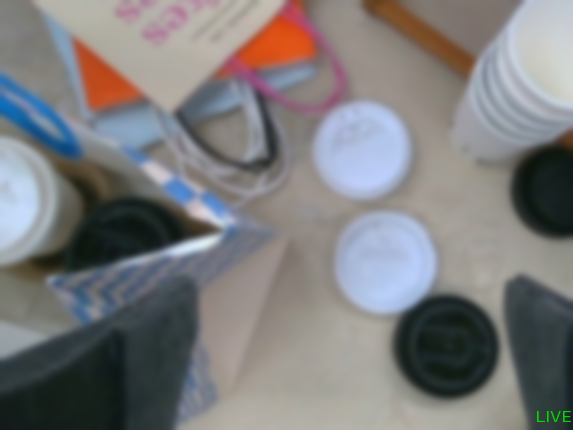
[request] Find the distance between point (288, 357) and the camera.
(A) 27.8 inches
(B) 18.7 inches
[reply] (B)
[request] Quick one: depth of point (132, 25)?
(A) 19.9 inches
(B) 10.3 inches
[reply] (A)
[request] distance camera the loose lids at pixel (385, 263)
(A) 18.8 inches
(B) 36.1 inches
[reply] (A)
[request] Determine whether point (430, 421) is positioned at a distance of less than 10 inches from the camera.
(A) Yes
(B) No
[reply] (B)
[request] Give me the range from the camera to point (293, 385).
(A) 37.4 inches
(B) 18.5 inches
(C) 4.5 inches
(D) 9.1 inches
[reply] (B)
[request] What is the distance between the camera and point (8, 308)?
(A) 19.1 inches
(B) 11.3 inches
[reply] (A)
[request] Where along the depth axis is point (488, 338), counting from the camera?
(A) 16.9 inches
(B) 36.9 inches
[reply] (A)
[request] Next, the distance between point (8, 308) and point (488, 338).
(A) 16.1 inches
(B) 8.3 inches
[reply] (A)
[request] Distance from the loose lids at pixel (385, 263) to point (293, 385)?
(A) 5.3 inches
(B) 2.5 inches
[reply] (A)
